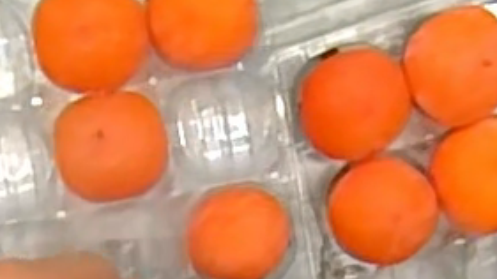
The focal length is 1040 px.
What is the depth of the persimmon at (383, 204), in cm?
49.6
